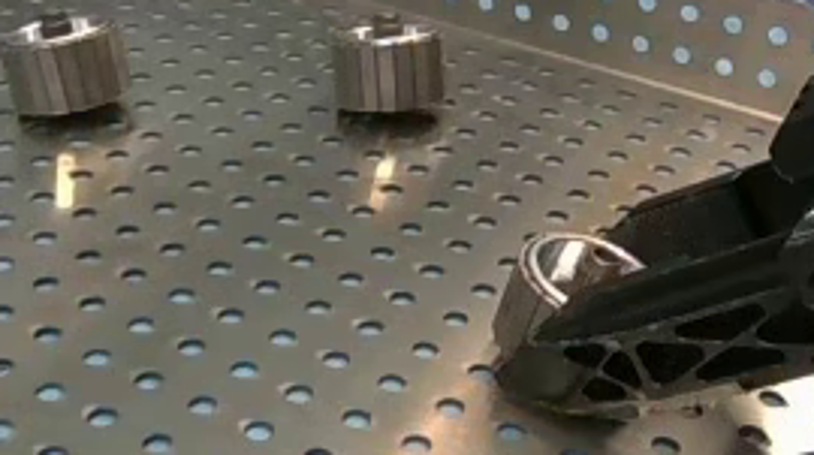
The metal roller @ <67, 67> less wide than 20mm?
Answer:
no
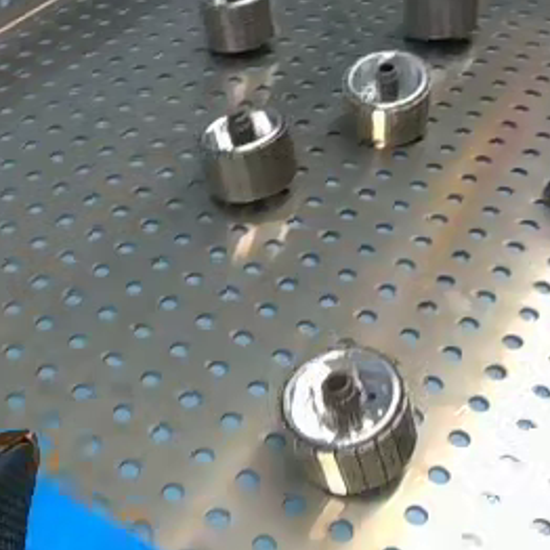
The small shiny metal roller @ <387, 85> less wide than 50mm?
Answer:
yes
